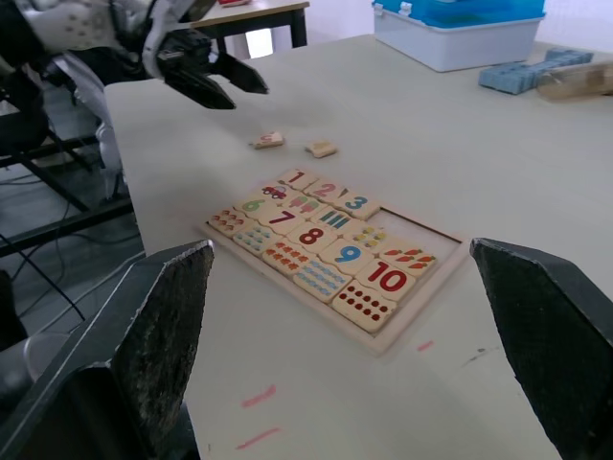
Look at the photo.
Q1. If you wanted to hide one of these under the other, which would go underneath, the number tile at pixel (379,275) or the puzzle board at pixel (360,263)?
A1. The number tile

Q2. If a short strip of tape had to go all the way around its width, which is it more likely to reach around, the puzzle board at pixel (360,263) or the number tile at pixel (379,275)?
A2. The number tile

